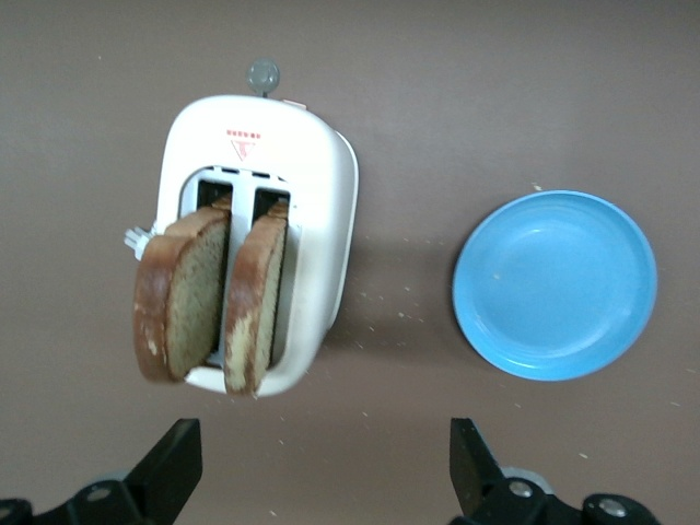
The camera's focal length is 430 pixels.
need to line up on the toaster, how much each way
Answer in a sentence. Answer: The in-plane displacement between the gripper axis and the toaster amounts to 51 millimeters left and 130 millimeters up.
need to line up on the brown crusted bread slice at column 254, row 287, how much each way
Answer in a sentence. Answer: The in-plane displacement between the gripper axis and the brown crusted bread slice at column 254, row 287 amounts to 44 millimeters left and 46 millimeters up.
need to line up on the blue plate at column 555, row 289, how much each way
Answer in a sentence. Answer: The in-plane displacement between the gripper axis and the blue plate amounts to 222 millimeters right and 14 millimeters up.
In the direction the gripper is pointing, how far off is the brown crusted bread slice at column 254, row 287? Answer in a sentence. Answer: The brown crusted bread slice at column 254, row 287 lies ahead of the gripper tips, along the gripper axis, by 69 millimeters.
how far forward along the gripper's axis is the blue plate relative to the finger tips
Answer in a sentence. Answer: To be level with the blue plate, the gripper must still advance 284 millimeters.
